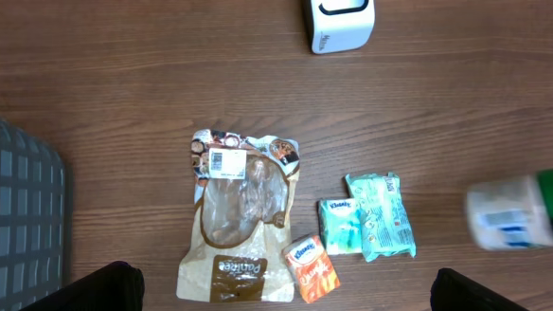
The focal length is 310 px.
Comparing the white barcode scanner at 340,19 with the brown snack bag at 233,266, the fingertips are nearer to the brown snack bag.
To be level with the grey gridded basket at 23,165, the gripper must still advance 20.9 cm.
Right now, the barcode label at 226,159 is 32.8 cm from the gripper tips.
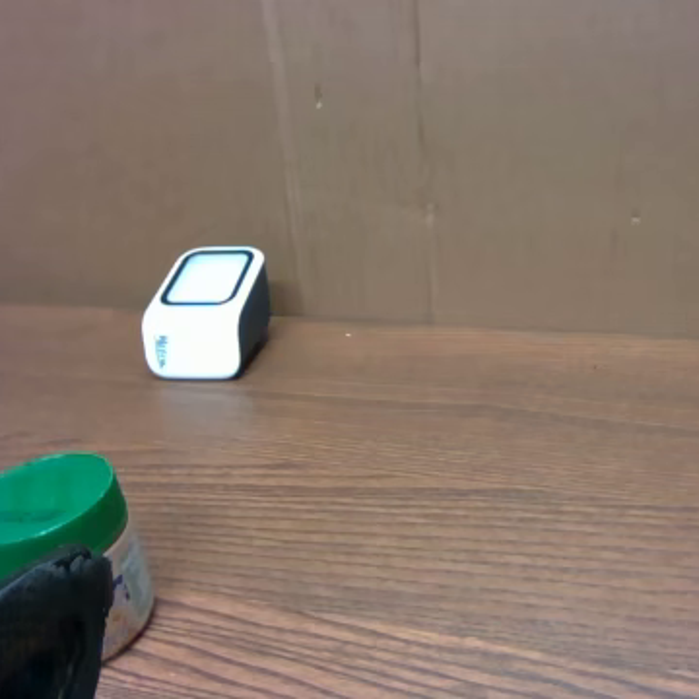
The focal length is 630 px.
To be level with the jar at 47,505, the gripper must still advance 15.1 cm.
